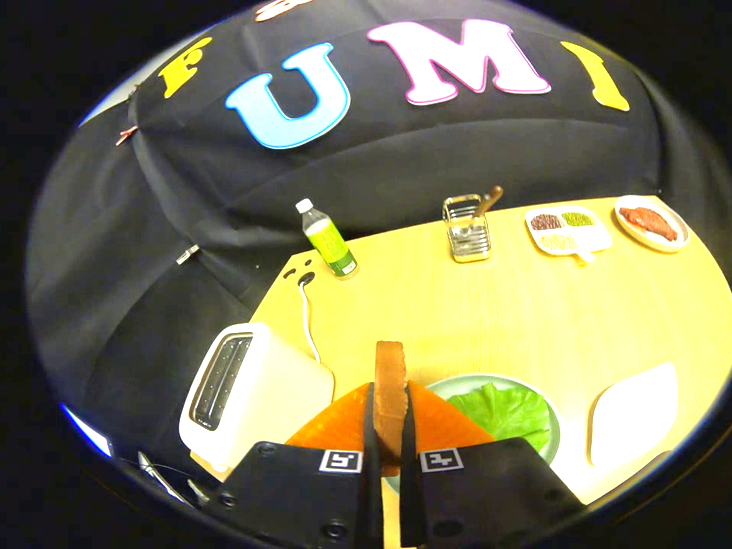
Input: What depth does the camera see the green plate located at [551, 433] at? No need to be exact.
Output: approximately 0.15 meters
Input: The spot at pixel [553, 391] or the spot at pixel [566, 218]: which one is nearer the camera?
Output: the spot at pixel [553, 391]
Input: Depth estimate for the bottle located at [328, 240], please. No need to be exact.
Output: approximately 0.51 meters
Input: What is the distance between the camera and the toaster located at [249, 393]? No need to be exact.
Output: approximately 0.20 meters
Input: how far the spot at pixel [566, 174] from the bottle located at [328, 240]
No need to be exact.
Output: approximately 0.63 meters
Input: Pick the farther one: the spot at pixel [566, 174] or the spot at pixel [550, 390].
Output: the spot at pixel [566, 174]
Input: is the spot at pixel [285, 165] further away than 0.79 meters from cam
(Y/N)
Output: N
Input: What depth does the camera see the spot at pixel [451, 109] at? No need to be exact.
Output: approximately 0.42 meters
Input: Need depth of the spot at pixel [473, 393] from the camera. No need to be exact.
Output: approximately 0.24 meters
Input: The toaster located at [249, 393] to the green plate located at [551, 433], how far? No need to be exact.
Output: approximately 0.32 meters
